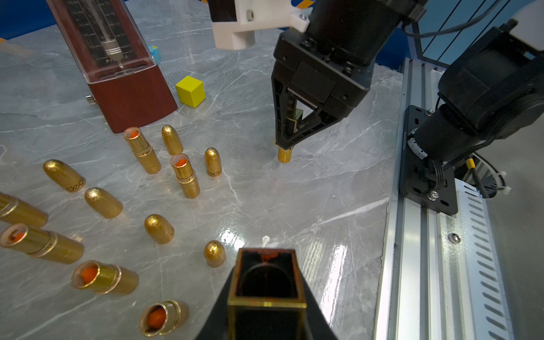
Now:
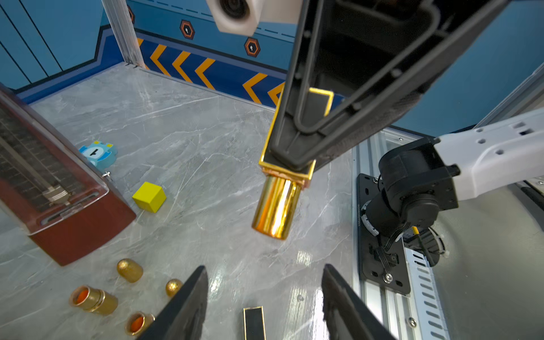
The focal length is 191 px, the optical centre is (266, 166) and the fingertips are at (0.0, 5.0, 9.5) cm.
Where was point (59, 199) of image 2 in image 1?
[114, 55]
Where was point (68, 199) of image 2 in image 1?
[122, 61]
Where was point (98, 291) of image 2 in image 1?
[146, 141]
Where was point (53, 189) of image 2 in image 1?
[109, 40]
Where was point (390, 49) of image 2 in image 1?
out of view
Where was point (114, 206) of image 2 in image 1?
[160, 85]
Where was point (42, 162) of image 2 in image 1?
[102, 8]
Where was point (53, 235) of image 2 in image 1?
[109, 92]
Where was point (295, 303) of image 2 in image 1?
[328, 199]
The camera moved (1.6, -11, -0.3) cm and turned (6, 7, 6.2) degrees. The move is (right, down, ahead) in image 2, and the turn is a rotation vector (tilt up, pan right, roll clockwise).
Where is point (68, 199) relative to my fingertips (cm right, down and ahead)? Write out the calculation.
In image 1: (122, 61)
Lens distortion: small, but non-square pixels can throw off triangulation
Estimated depth ≈ 21.6 cm
Right of the camera ≈ -22.4 cm
Down from the camera ≈ 3.5 cm
From the fingertips = (right, down, depth) - fingertips = (-22.4, 3.5, 21.6) - (0.0, 5.0, 9.5) = (-22.4, -1.5, 12.1) cm
Between the fingers? no
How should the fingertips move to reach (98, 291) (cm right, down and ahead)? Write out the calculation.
In image 1: (146, 141)
Lens distortion: small, but non-square pixels can throw off triangulation
Estimated depth ≈ 19.7 cm
Right of the camera ≈ -17.3 cm
Down from the camera ≈ 12.1 cm
From the fingertips = (right, down, depth) - fingertips = (-17.3, 12.1, 19.7) - (0.0, 5.0, 9.5) = (-17.3, 7.1, 10.2) cm
Between the fingers? no
